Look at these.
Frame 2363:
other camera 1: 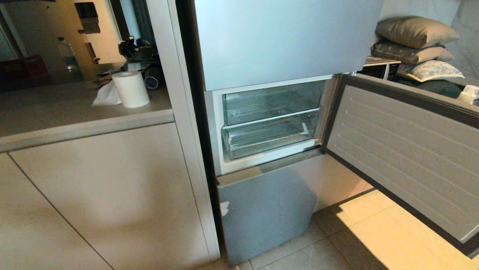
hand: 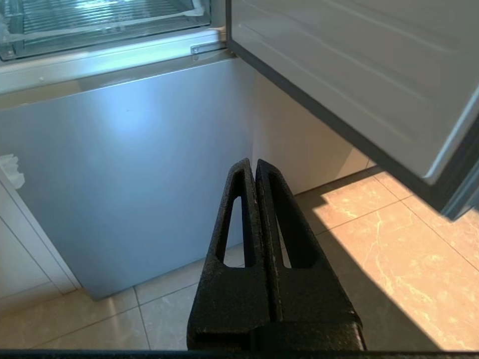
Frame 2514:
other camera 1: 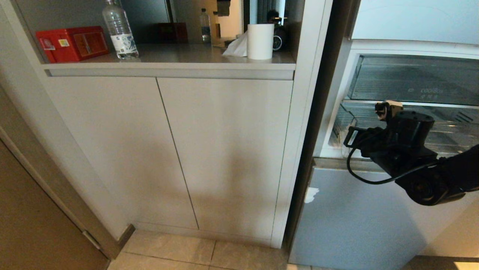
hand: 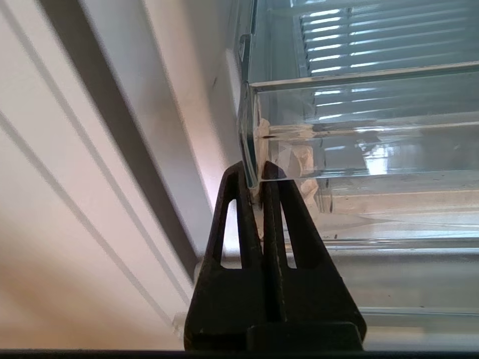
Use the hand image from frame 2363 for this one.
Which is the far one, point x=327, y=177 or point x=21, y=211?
point x=327, y=177
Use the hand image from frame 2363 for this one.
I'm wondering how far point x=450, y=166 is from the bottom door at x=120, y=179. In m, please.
0.717
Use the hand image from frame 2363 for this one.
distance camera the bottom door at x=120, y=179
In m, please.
0.841
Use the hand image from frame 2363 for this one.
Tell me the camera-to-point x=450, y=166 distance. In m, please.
0.390
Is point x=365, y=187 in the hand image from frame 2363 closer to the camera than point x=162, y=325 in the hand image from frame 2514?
No.
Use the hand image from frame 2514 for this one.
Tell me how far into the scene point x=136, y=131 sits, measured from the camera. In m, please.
0.240
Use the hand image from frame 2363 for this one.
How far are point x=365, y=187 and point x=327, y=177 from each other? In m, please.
0.269
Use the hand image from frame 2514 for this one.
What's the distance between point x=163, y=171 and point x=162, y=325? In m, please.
0.383
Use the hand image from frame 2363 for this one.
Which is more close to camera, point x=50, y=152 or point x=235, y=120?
point x=50, y=152
